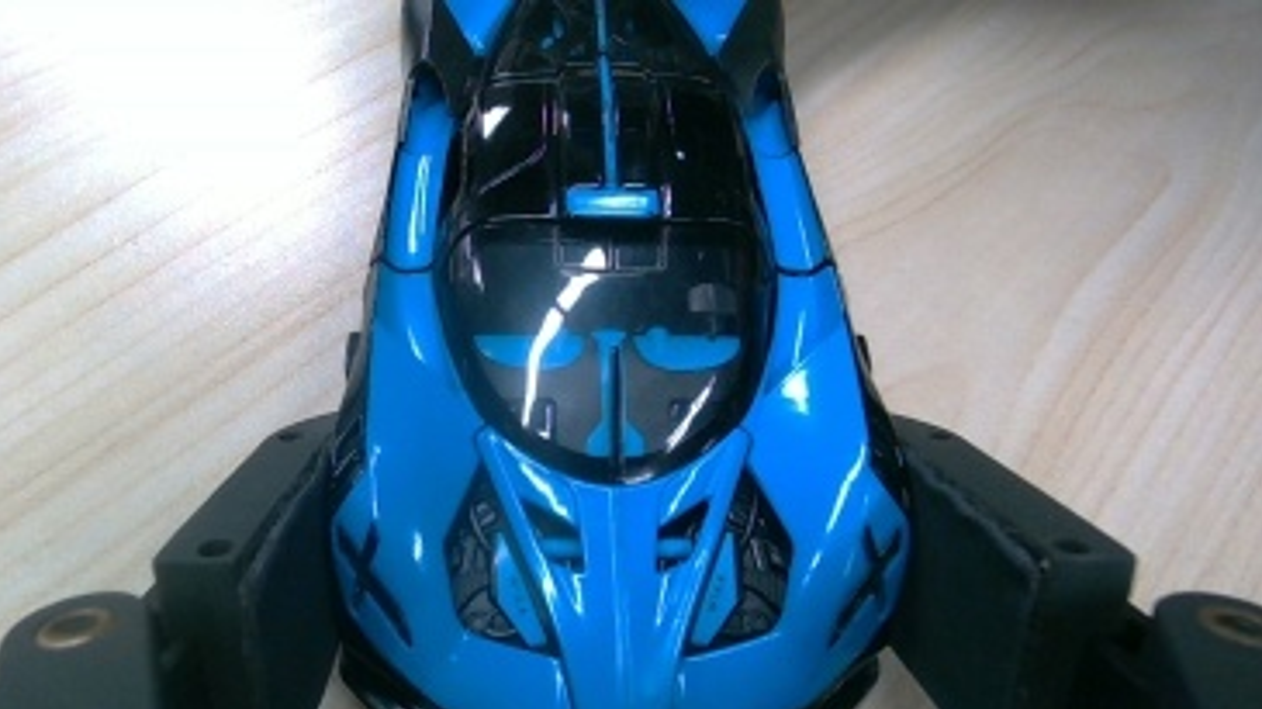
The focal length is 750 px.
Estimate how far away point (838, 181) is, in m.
0.15
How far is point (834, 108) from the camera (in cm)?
15.7
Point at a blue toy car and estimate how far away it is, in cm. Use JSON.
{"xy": [620, 527], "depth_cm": 7.6}
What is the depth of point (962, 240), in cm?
13.8
